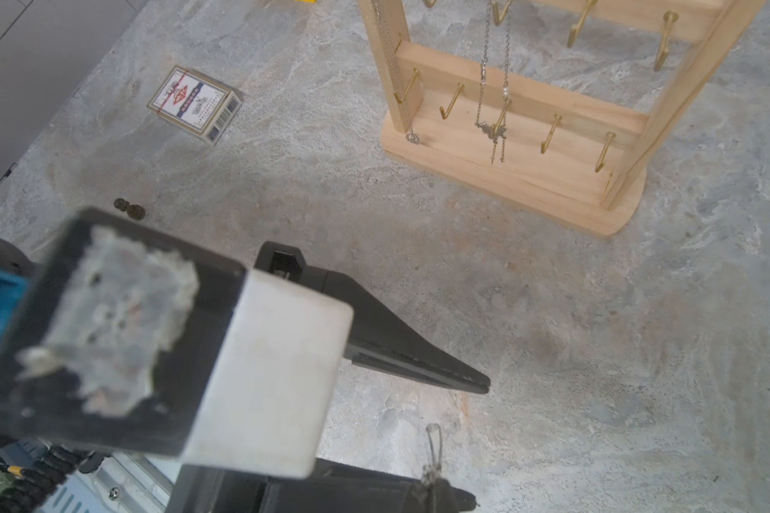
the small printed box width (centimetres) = 6.2
